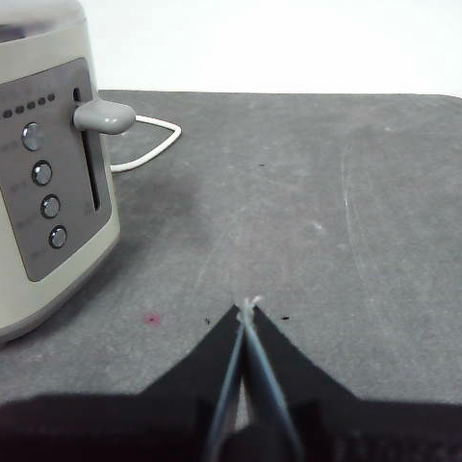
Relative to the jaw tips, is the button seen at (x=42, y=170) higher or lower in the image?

higher

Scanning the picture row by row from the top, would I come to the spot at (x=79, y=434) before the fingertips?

no

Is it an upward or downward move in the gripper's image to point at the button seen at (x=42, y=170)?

up

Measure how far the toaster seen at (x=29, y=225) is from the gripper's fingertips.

15.9 centimetres

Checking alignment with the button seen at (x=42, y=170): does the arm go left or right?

left

